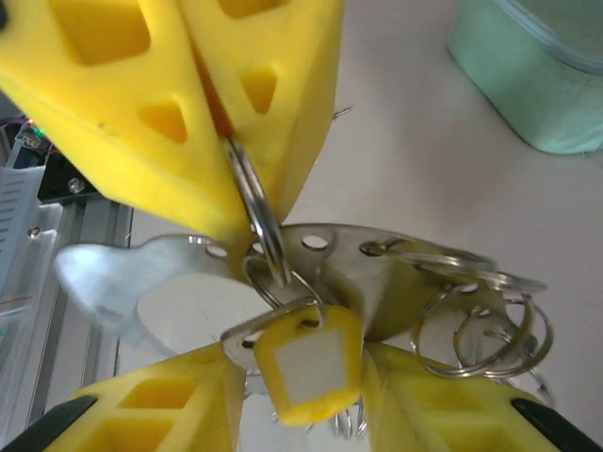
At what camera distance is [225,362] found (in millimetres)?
79

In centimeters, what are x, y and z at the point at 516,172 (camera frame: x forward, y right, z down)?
(32.3, 19.1, -4.7)

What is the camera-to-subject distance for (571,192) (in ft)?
1.010

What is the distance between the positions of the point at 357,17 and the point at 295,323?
0.518 meters

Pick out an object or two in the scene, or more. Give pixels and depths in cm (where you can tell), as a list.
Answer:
- thin silvery wire keyring (256, 212)
- holed metal plate (330, 252): 7.3 cm

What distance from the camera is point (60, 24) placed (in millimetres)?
46

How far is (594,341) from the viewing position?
0.781ft

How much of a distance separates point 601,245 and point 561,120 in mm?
107

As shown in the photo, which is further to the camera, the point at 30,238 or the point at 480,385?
the point at 30,238

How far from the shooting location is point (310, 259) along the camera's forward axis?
0.074m

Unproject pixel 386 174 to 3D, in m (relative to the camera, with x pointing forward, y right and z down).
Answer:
(0.328, 0.077, -0.045)

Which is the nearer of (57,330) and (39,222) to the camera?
(57,330)

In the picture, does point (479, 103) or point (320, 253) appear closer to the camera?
point (320, 253)

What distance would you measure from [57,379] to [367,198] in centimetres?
25.9

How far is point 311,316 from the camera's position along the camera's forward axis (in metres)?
0.074

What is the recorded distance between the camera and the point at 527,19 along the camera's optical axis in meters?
0.305

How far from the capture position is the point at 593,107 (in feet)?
0.950

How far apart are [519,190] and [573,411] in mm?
171
